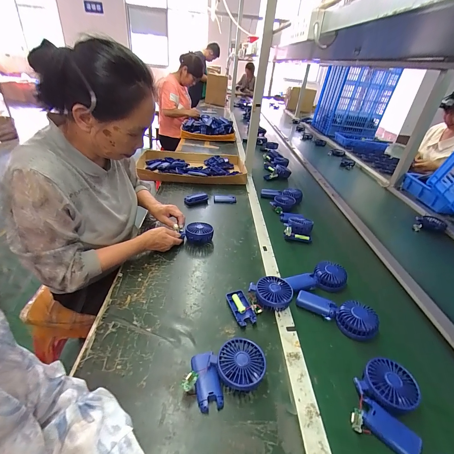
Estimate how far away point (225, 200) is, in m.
1.054
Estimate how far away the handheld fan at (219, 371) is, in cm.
46.3
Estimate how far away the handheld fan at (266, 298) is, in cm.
61.0
